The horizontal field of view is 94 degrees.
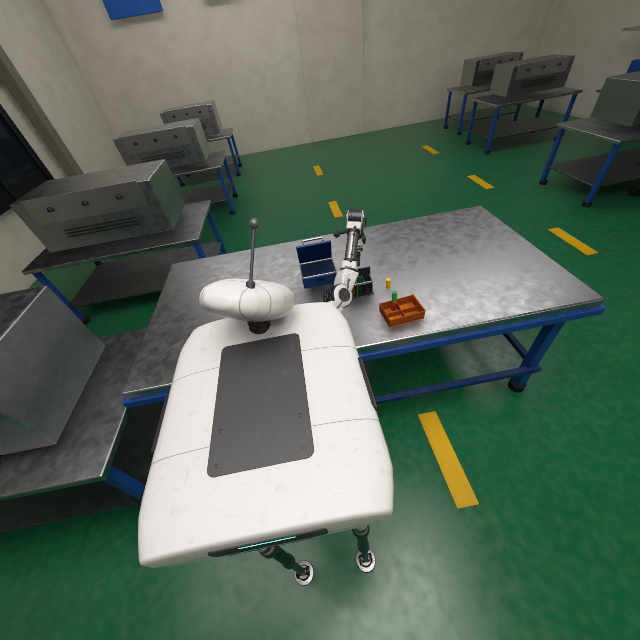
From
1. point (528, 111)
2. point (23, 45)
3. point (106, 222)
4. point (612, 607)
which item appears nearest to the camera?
point (612, 607)

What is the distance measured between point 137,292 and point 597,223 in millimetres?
5020

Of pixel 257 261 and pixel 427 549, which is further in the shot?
pixel 257 261

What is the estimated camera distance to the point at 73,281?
383.0cm

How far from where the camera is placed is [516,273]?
158.8cm

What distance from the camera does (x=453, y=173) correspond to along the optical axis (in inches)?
187.41

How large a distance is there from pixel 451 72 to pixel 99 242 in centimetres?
798.0

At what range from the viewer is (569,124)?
3572 mm

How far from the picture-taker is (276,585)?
1.454 m

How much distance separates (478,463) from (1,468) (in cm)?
237.3

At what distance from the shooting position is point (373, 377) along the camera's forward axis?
2.231 metres

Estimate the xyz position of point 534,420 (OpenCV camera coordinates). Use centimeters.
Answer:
(135.0, 63.3, 185.9)

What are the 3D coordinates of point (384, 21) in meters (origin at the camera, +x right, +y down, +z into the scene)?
(1.290, -5.970, 5.905)

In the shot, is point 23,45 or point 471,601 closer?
point 471,601

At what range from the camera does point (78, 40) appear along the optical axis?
5.477m

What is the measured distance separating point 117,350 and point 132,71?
7.040 meters

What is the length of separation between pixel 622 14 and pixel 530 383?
7.200 m

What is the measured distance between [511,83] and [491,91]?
1.439ft

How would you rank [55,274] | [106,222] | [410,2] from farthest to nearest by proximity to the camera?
1. [410,2]
2. [55,274]
3. [106,222]

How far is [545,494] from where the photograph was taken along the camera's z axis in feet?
5.181

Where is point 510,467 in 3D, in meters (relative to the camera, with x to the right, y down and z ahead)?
(1.091, 0.844, 1.690)

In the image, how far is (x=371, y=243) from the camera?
78.12 inches

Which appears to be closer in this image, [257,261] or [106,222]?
[257,261]
